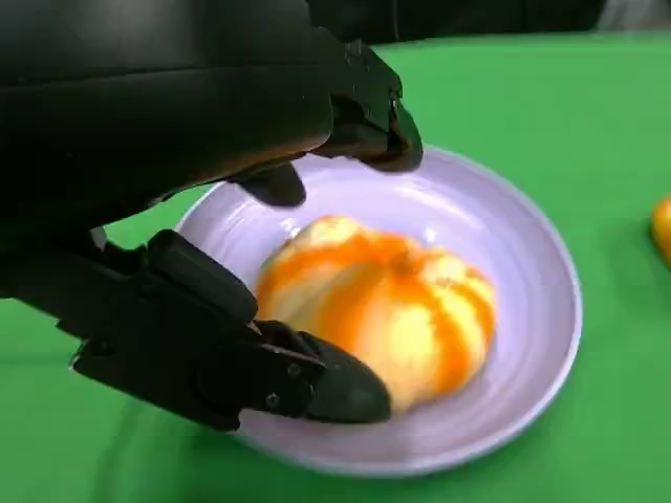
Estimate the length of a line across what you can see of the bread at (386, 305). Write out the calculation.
Actual size: about 10.2 cm
Endpoints: (293, 239), (478, 370)
Size in the image = sqrt((478 - 293)^2 + (370 - 239)^2) = 227 px
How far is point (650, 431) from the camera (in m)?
0.17
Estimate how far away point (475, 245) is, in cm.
23.5
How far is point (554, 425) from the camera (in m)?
0.17
